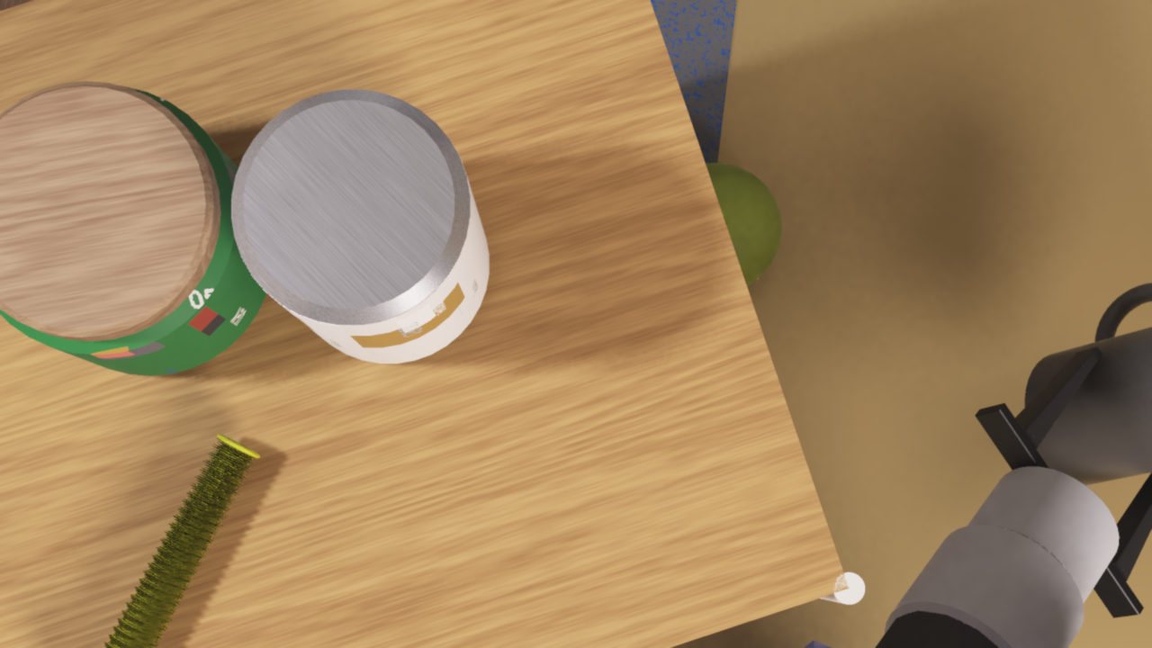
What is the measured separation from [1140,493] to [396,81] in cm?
50.4

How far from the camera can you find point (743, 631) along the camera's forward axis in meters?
1.129

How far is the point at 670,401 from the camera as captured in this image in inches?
25.86

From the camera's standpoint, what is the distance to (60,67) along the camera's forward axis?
0.670m

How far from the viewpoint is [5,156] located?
566 mm

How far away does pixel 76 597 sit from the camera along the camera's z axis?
65.0 centimetres

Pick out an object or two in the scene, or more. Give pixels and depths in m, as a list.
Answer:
- jar [119, 230]: 0.564 m

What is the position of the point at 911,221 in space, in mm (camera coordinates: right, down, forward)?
(196, -60, 1155)

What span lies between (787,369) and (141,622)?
0.580 meters

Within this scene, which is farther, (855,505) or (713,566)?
(855,505)

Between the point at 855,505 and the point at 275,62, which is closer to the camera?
the point at 275,62

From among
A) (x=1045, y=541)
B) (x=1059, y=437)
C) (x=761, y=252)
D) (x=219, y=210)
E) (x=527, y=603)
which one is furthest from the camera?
(x=761, y=252)

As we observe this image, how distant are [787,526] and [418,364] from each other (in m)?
0.133

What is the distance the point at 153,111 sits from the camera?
568mm

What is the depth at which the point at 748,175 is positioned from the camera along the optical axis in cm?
110.4

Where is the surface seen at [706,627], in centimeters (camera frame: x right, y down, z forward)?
(4.3, 10.0, 64.9)

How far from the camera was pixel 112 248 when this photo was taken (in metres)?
0.563

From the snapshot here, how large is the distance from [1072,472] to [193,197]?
0.583 meters
